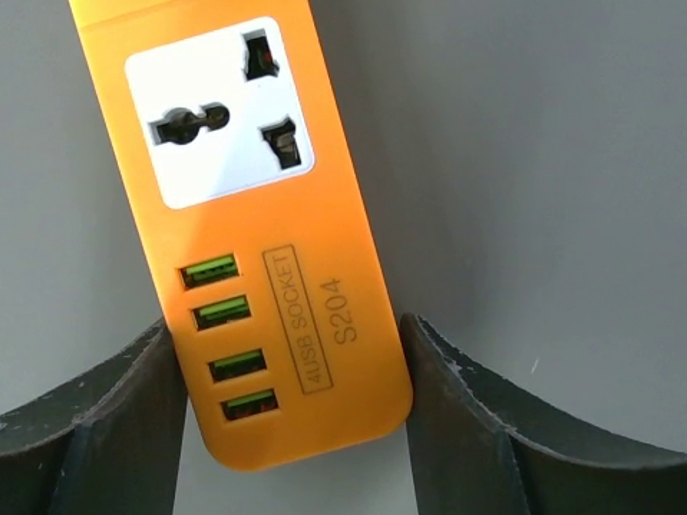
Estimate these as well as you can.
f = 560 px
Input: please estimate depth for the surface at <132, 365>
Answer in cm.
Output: roughly 10.2 cm
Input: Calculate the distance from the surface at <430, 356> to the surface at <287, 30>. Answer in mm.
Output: roughly 72 mm
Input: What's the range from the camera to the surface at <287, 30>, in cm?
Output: roughly 11.2 cm
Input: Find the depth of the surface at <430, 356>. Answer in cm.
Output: roughly 11.6 cm
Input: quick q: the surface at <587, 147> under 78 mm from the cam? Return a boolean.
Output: false
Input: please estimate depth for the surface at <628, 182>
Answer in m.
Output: roughly 0.146 m
